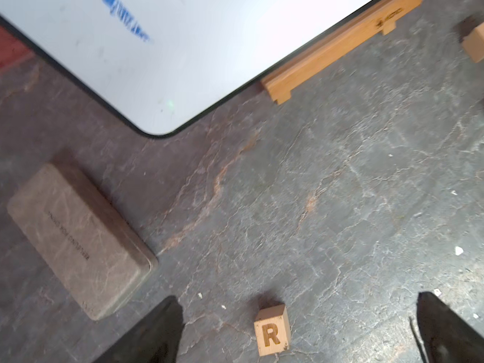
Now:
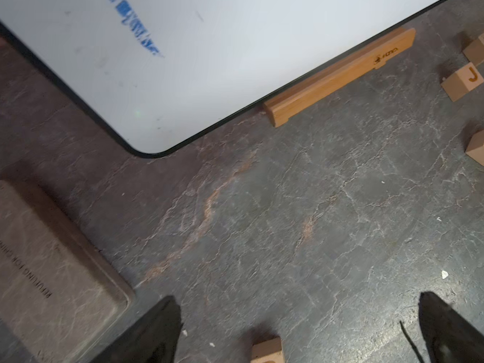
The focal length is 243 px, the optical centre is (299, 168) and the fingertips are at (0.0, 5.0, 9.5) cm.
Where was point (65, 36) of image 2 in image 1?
[65, 31]
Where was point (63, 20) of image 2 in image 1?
[59, 16]
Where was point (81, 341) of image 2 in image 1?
[113, 296]
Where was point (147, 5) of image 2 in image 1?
out of view
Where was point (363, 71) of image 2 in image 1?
[365, 38]
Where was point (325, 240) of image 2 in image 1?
[328, 214]
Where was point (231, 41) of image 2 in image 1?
[217, 20]
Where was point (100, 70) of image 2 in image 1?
[100, 59]
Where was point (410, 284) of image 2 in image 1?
[419, 260]
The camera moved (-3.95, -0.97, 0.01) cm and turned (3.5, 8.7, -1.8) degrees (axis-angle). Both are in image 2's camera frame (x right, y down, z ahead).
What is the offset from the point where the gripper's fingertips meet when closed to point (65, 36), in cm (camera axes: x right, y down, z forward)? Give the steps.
Same point in image 1: (65, 31)
Lens distortion: small
Without the rotation = (65, 31) rotated by (-3.5, -8.7, 1.8) degrees = (-2, 19)
Disparity in x = -2 - 65 = -67 px
Pixels from centre = -2 - 299 = -301 px
Depth = (focal length * move right - pixels from centre * move ahead) / disparity = (243 * (-3.95) - (-301) * 0.01) / (-67) = (-959.85 - (-3.01)) / (-67) = -956.84 / (-67) = 14.3 cm
Right of the camera: about -13.8 cm
Down from the camera: about -7.3 cm
From the fingertips = (right, down, depth) - fingertips = (-13.8, -7.3, 14.3) - (0.0, 5.0, 9.5) = (-13.8, -12.3, 4.8) cm
If I closed now, would that point be between the fingertips? no
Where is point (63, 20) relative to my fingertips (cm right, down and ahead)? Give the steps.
Same point in image 1: (59, 16)
Lens distortion: small
Without the rotation = (59, 16) rotated by (-3.5, -8.7, 1.8) degrees = (-9, 2)
Disparity in x = -9 - 63 = -72 px
Pixels from centre = -9 - 299 = -308 px
Depth = (focal length * move right - pixels from centre * move ahead) / disparity = (243 * (-3.95) - (-308) * 0.01) / (-72) = (-959.85 - (-3.08)) / (-72) = -956.77 / (-72) = 13.3 cm
Right of the camera: about -13.0 cm
Down from the camera: about -7.6 cm
From the fingertips = (right, down, depth) - fingertips = (-13.0, -7.6, 13.3) - (0.0, 5.0, 9.5) = (-13.0, -12.6, 3.8) cm
If I closed now, would that point be between the fingertips? no
